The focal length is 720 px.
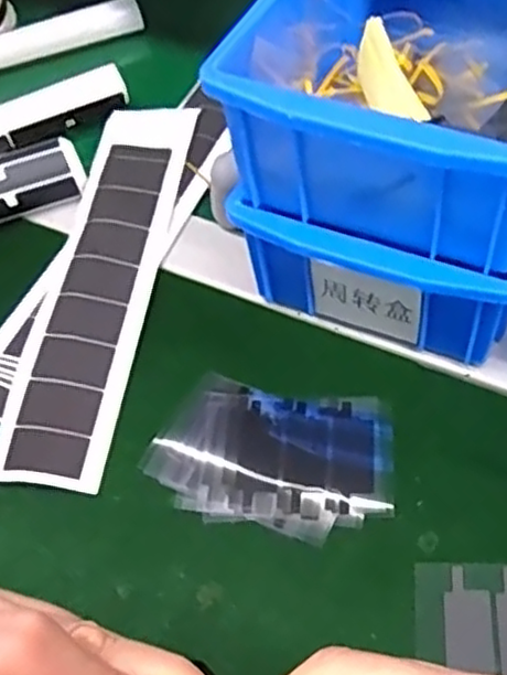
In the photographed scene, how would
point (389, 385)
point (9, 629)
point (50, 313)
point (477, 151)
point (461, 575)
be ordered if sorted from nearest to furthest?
1. point (9, 629)
2. point (477, 151)
3. point (461, 575)
4. point (389, 385)
5. point (50, 313)

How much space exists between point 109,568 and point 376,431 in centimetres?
13.3

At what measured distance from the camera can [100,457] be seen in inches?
13.35

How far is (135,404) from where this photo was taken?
35.7 cm

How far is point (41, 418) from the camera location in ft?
1.145

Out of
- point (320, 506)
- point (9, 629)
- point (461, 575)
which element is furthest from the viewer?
point (320, 506)

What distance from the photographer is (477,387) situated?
34.2 cm

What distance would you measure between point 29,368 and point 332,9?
225mm

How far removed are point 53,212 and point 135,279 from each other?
2.96 inches

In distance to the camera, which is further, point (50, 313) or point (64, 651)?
point (50, 313)

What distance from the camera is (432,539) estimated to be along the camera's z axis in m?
0.296

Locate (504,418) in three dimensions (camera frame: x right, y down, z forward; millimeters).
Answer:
(119, 38, 330)

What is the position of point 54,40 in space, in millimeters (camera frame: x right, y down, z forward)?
(-128, -193, 534)

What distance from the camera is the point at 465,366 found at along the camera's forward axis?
342 millimetres

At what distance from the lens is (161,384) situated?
1.187 ft

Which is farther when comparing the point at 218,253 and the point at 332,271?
the point at 218,253

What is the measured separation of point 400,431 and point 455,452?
0.028 metres

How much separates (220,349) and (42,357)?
0.279 ft

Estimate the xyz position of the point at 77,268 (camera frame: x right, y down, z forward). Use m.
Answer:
(-0.090, -0.034, 0.401)

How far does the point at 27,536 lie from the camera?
32.0cm

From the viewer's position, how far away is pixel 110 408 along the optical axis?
354 millimetres

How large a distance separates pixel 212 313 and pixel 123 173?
0.351 feet

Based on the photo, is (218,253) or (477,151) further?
(218,253)
